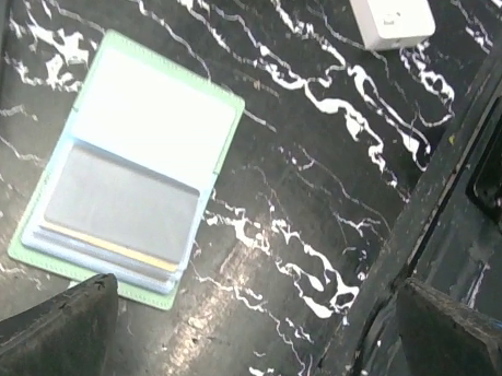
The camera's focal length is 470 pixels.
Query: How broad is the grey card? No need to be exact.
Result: The true width of the grey card is 6 cm.
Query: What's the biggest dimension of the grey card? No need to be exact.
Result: The length of the grey card is about 8 cm.
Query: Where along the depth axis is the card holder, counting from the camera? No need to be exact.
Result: The distance from the camera to the card holder is 30 cm.
